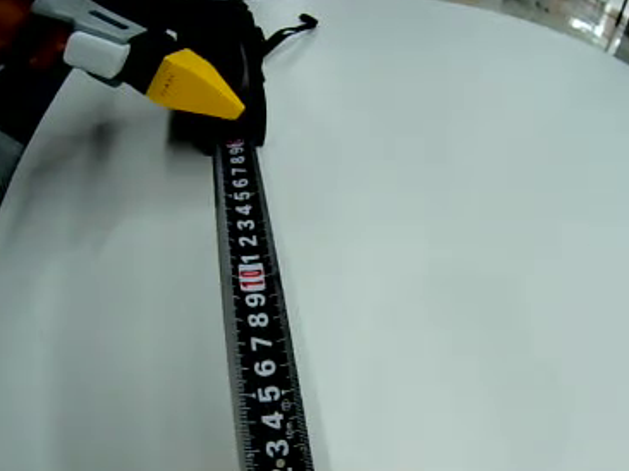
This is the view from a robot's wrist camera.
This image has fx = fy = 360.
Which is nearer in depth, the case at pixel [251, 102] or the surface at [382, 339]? The surface at [382, 339].
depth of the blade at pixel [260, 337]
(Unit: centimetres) 12.5 cm.
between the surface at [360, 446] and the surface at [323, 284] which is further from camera The surface at [323, 284].
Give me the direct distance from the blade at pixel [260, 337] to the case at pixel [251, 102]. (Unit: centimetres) 13.7 cm.
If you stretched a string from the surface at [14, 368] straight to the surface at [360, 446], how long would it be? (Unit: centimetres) 17.9 cm.
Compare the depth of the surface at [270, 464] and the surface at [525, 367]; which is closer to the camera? The surface at [270, 464].
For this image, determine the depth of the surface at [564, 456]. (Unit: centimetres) 11.4 cm.
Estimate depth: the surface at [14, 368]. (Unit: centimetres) 13.4 cm.
